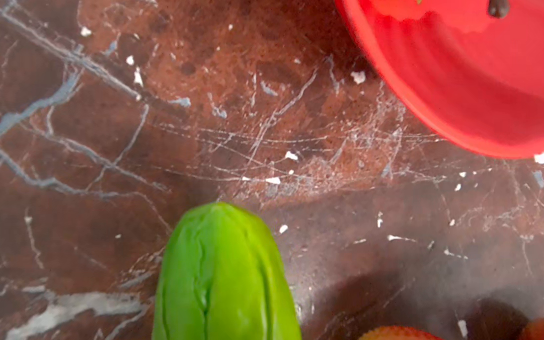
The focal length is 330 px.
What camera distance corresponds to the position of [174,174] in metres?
0.111

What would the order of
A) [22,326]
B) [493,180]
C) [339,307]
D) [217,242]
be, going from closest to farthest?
[217,242]
[22,326]
[339,307]
[493,180]

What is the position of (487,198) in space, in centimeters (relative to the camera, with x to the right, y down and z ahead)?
(9.6, 1.3, 16.7)

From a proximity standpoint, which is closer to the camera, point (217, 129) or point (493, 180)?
point (217, 129)

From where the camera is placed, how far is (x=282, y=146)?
12.7 cm

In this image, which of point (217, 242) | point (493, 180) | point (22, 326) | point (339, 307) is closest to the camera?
point (217, 242)

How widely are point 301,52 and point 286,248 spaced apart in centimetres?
7.0

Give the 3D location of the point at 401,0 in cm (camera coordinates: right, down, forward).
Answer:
(5.1, -6.4, 14.9)

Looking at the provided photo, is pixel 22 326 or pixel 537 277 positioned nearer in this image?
pixel 22 326

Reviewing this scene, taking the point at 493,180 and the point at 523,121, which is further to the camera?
the point at 493,180

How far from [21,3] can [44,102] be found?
0.029m

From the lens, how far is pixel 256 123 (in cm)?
12.4

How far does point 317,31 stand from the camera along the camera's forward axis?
135 millimetres

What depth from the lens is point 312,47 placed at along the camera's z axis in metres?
0.134

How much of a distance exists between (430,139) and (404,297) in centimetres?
6.4

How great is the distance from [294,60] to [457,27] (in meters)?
0.079

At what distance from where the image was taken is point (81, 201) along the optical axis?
9.9 cm

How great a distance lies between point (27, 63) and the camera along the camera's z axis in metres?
0.095

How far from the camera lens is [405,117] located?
0.150 m

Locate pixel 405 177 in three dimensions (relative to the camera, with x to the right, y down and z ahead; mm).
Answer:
(55, 4, 149)

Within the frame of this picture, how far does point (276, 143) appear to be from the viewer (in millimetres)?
126

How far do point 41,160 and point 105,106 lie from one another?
0.084 feet

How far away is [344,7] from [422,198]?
0.099 m
